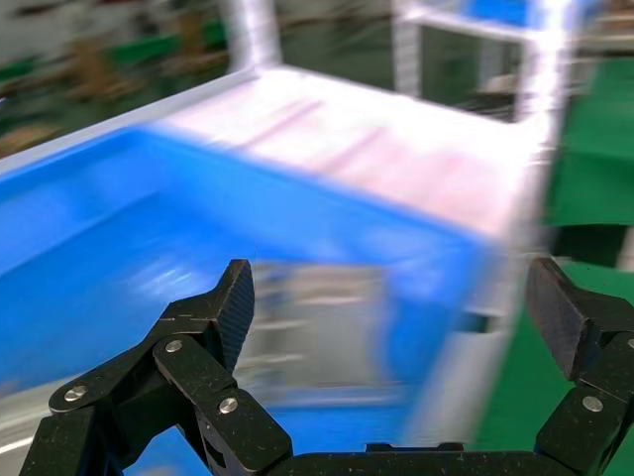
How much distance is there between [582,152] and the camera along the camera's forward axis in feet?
3.794

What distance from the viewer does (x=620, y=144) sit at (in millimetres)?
1139

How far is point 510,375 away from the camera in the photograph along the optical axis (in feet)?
1.906

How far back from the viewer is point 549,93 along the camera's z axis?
2.140ft

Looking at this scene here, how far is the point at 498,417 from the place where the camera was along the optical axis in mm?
534

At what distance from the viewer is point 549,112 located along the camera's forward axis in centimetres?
65.9
